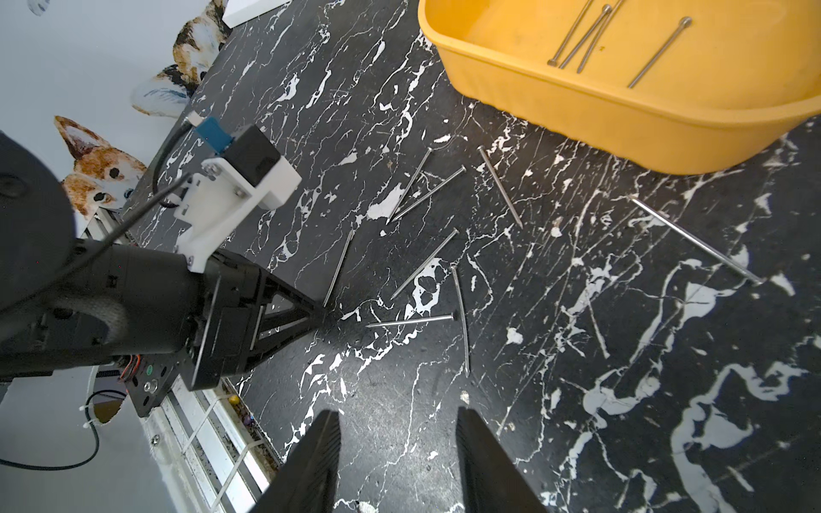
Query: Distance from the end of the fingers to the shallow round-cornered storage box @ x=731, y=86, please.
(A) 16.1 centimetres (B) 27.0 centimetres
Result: (B)
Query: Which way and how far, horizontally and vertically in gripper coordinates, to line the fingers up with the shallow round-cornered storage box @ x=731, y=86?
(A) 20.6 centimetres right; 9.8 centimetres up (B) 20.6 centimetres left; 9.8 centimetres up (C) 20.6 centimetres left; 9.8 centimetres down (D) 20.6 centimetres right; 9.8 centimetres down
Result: (A)
